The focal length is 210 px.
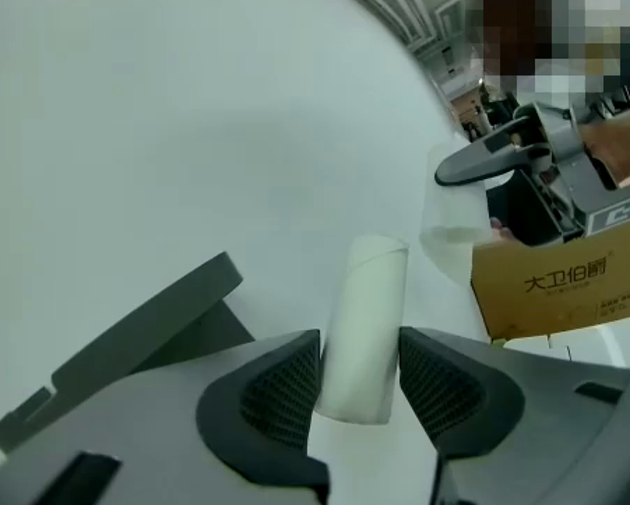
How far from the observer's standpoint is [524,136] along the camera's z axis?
12.2 cm

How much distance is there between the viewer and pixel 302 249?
272 millimetres

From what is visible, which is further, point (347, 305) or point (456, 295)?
point (456, 295)

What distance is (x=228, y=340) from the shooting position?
191 millimetres

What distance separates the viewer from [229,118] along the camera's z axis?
0.771 feet

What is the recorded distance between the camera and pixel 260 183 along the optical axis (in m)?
0.251

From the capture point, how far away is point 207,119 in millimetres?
216

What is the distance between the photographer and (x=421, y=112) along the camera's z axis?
0.990 metres

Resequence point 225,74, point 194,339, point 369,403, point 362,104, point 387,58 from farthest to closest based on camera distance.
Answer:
point 387,58 > point 362,104 > point 225,74 > point 194,339 > point 369,403

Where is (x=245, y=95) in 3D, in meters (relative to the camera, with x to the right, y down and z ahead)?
(-0.109, -0.217, 0.254)

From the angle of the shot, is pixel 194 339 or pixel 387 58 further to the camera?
pixel 387 58

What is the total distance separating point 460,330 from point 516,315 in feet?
1.440

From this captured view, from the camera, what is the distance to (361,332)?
96 millimetres

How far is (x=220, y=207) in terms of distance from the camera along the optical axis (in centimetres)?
21.5

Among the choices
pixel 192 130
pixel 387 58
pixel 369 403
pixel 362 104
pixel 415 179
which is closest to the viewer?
pixel 369 403

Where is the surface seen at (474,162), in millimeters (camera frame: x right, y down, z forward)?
(151, -85, 154)

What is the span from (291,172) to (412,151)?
0.602 m

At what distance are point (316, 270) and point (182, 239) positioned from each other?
159 millimetres

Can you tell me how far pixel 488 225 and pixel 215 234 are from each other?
272 millimetres

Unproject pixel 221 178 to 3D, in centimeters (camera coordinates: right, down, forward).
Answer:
(-10.5, -7.8, 22.0)

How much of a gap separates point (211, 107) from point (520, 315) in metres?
1.230

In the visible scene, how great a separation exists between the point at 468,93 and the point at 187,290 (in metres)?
6.375
